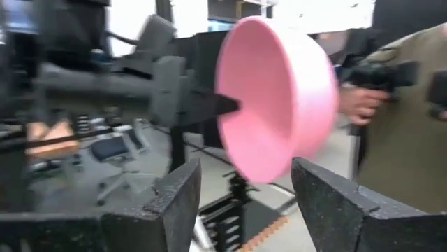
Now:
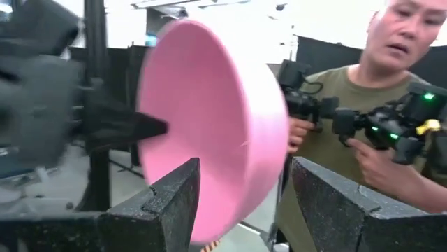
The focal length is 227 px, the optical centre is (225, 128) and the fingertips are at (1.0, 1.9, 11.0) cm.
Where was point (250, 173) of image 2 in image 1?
[296, 144]
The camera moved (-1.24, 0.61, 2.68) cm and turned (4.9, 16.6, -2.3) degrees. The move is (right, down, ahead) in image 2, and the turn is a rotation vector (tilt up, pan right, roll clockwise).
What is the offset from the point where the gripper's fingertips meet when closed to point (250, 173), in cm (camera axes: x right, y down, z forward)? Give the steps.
Same point in image 1: (296, 144)
Lens distortion: small
Corrected for the turn = (296, 144) rotated by (-4.9, -16.6, 2.3) degrees = (227, 164)
Shift in x = 227 - 250 = -23 px
Pixels from centre = 227 - 225 = 2 px
Depth = (focal length · move right - pixels from centre · move ahead) / shift = (227 · (-1.24) - 2 · 2.68) / (-23) = (-281.48 - 5.36) / (-23) = -286.84 / (-23) = 12.5 cm
Right of the camera = (x - centre x) · depth / focal length = (250 - 225) · 12.5 / 227 = 1.4 cm
Down from the camera = (y - centre y) · depth / focal length = (173 - 128) · 12.5 / 227 = 2.5 cm
Offset = (right, down, depth) - fingertips = (1.4, 2.5, 12.5) - (1.0, 1.9, 11.0) = (0.4, 0.6, 1.5) cm
If I closed now, would that point be between the fingertips? maybe
